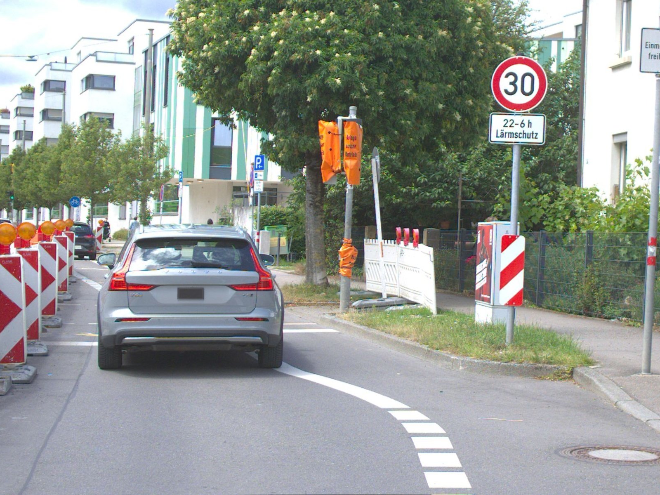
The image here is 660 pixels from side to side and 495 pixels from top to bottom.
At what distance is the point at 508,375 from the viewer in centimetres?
1401

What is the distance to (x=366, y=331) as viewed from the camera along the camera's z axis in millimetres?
18785

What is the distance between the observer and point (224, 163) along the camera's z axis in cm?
7464

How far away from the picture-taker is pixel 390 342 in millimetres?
17558

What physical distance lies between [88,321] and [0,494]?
1255 cm

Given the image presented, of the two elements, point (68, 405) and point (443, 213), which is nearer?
point (68, 405)

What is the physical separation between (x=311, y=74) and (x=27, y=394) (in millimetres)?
12521

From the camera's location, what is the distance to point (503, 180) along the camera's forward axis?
1312 inches

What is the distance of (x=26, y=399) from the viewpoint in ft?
39.3

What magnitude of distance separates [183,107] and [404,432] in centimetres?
6624

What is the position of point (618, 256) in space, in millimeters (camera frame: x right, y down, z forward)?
(4544, 140, 22198)

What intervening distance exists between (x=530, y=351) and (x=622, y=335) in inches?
143

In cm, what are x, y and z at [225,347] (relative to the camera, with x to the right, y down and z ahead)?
(-97, 92, 1314)

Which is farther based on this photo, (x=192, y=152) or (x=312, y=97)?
(x=192, y=152)

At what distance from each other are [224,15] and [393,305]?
6.49 metres

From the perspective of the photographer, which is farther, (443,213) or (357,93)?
(443,213)

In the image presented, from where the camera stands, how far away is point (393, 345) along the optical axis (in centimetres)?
1725

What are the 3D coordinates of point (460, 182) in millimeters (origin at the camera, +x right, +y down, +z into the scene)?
(3355, -1667, 36179)

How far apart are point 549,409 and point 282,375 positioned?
3.29 metres

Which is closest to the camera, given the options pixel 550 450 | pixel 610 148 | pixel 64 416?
pixel 550 450

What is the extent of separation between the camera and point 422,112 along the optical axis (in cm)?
2461

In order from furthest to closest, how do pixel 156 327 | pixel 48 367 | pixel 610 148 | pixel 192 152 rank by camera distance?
pixel 192 152 → pixel 610 148 → pixel 48 367 → pixel 156 327

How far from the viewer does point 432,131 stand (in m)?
25.1
